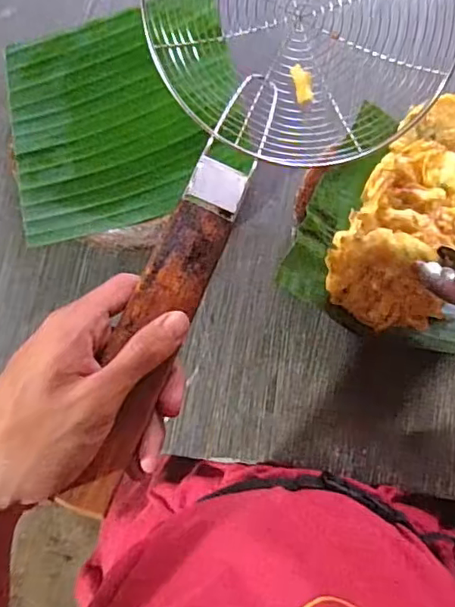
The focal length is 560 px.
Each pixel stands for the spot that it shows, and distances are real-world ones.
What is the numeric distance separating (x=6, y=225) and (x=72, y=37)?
16.8 centimetres

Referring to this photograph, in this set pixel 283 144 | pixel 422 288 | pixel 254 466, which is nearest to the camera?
pixel 283 144

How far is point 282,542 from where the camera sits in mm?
355

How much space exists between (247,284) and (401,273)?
132mm

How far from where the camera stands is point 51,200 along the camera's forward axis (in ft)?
1.501

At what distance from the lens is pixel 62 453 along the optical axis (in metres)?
0.271

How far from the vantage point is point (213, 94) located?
0.363 meters

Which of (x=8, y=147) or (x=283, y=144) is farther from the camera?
(x=8, y=147)

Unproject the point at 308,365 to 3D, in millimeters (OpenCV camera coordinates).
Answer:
(69, 50, 469)

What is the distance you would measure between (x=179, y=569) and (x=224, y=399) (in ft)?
0.455

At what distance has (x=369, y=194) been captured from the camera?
1.444 feet

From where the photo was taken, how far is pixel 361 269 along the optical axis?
1.365 ft

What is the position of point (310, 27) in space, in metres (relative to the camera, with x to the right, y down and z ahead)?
(0.059, -0.199, 0.377)

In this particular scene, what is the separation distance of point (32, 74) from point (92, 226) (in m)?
0.136

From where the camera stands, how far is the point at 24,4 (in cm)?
51.6

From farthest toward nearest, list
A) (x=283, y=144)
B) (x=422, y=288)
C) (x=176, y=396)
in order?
(x=422, y=288) → (x=283, y=144) → (x=176, y=396)

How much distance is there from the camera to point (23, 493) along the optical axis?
0.888ft

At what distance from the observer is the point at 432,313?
1.389 feet

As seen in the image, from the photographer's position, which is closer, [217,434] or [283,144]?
[283,144]

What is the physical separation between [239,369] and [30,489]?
0.736 feet

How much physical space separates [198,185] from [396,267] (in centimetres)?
16.8

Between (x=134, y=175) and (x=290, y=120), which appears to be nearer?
(x=290, y=120)

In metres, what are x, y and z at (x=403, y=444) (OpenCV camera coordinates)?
(0.148, 0.117, 0.463)
